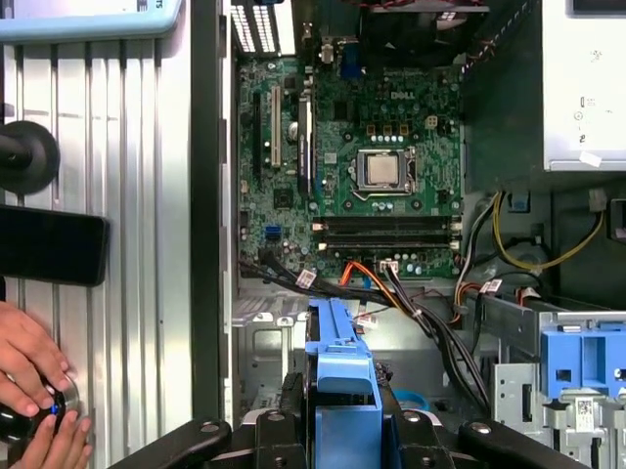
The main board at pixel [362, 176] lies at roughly 42.1cm from the camera.
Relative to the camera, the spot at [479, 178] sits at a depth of 40.1cm.
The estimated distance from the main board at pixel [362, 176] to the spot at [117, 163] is 27.9cm.
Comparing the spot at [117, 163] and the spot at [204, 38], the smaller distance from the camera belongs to the spot at [204, 38].
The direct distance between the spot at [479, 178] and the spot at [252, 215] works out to 24.2cm.
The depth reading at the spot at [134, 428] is 44.5cm.
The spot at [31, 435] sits 40.0cm from the camera.
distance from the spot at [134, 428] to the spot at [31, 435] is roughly 9.9cm
